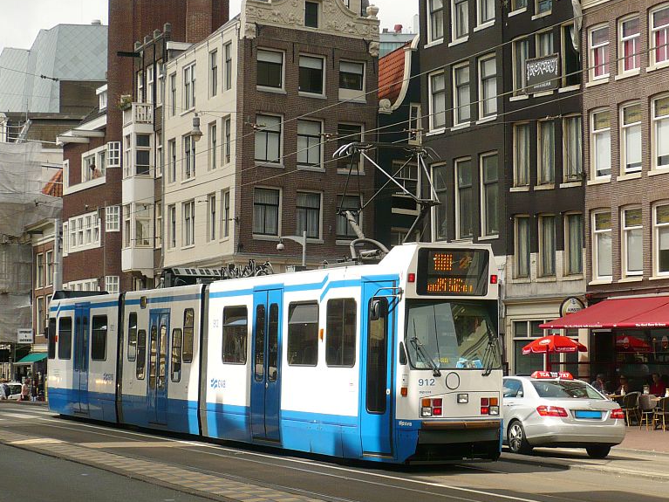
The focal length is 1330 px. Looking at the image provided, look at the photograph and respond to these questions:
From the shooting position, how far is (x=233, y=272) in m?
25.2

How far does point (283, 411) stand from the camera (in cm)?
2052

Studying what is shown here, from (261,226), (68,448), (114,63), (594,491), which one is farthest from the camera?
(114,63)

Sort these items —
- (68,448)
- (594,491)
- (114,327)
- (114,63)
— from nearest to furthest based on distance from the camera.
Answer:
(594,491) → (68,448) → (114,327) → (114,63)

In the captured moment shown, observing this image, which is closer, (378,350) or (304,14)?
(378,350)

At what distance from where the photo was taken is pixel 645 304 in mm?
34410

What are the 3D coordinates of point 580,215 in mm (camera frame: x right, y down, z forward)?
(7105, -1034, 38490)

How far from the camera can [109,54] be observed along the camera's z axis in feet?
202

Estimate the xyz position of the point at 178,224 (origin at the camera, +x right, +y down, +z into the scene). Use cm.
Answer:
(-648, -109, 5493)

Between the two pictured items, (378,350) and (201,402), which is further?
(201,402)

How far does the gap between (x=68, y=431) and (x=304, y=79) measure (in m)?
27.7

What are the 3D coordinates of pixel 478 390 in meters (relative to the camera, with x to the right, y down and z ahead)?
(1.98, 1.93, 18.38)

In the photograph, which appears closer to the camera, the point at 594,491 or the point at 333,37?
the point at 594,491

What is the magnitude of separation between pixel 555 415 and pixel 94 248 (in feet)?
143

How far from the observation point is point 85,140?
6545 cm

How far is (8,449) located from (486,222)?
74.5 feet

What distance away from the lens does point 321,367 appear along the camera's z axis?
19.5 m

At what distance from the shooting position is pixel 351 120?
52.7m

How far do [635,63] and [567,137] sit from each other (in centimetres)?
352

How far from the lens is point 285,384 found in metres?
20.5

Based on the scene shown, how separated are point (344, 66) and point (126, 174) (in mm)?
12168

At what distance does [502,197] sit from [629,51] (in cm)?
635

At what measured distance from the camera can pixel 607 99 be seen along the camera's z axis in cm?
3706
